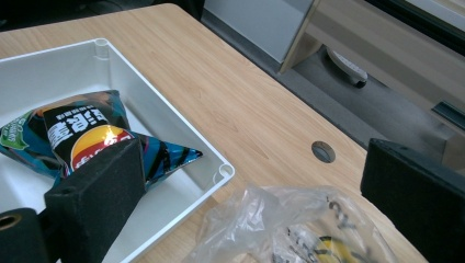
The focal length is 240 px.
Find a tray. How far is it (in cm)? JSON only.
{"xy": [48, 75], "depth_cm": 33.3}
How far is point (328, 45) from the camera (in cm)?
134.9
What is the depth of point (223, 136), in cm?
40.7
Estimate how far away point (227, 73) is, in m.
0.514
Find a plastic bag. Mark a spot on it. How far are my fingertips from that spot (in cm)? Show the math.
Where the fingertips would meet: pixel (250, 145), depth ≈ 11.2 cm
Plastic bag: pixel (284, 225), depth ≈ 25.4 cm
Ahead = object depth - fingertip depth = 25.4 - 11.2 = 14.2 cm
Right of the fingertips ≈ 4.7 cm
Down from the fingertips ≈ 9.4 cm
Total distance = sqrt(ahead^2 + right^2 + down^2) = sqrt(14.2^2 + 4.7^2 + 9.4^2) = 17.7 cm
